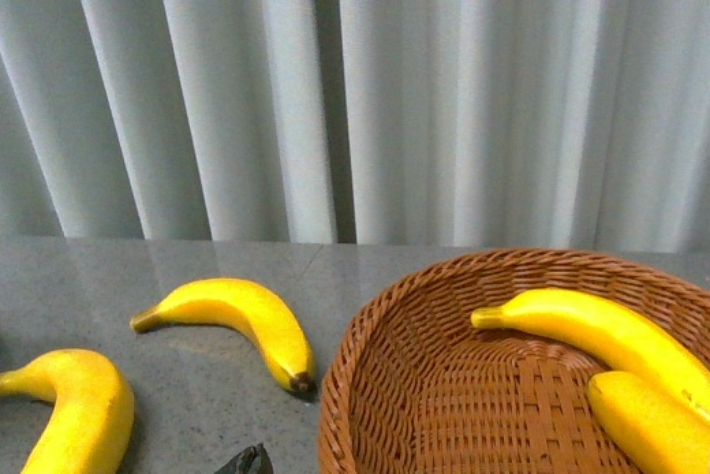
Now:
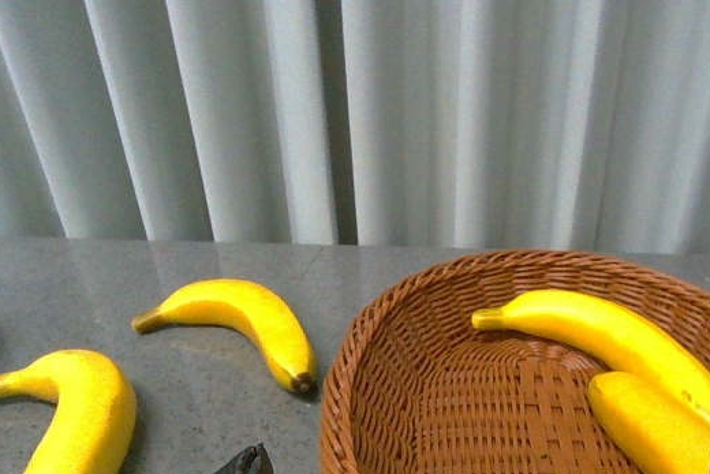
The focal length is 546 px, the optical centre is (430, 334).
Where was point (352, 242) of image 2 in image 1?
[351, 241]
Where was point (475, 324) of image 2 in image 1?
[475, 323]
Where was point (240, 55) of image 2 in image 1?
[239, 53]
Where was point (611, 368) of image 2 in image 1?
[610, 367]
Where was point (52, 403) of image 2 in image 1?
[50, 403]
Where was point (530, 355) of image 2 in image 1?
[529, 354]
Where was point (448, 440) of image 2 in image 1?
[447, 440]
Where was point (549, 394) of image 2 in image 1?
[549, 393]
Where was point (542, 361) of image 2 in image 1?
[542, 360]
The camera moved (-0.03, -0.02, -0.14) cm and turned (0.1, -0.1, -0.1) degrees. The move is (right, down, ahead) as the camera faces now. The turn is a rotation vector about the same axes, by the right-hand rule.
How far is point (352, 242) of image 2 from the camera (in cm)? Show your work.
Same point in image 1: (351, 241)
Lens distortion: small
Corrected for the turn = (351, 241) rotated by (-0.1, 0.1, 0.1) degrees = (352, 242)
Disparity in x = 352 - 352 = 0 px, too small to triangulate
Depth: about 65.3 cm
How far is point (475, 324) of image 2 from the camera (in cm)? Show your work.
Same point in image 1: (475, 323)
Lens distortion: small
Corrected for the turn = (475, 323) rotated by (-0.1, 0.1, 0.1) degrees = (476, 324)
Disparity in x = 476 - 475 = 1 px, too small to triangulate
Depth: about 39.8 cm
